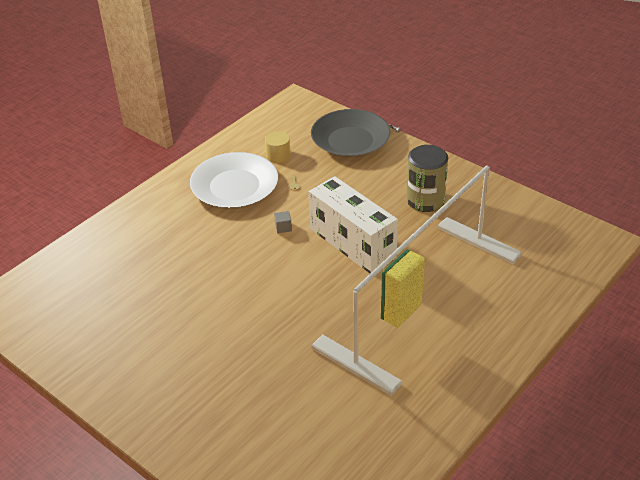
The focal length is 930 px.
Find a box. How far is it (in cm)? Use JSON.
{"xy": [352, 223], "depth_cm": 161.3}
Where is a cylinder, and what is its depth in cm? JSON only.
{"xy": [277, 147], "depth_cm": 186.7}
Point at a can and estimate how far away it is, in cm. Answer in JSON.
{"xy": [426, 178], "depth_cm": 170.9}
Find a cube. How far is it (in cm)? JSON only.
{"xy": [283, 222], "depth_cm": 171.8}
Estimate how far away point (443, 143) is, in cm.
320.6
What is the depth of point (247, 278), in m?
1.649
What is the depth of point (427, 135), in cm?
324.3
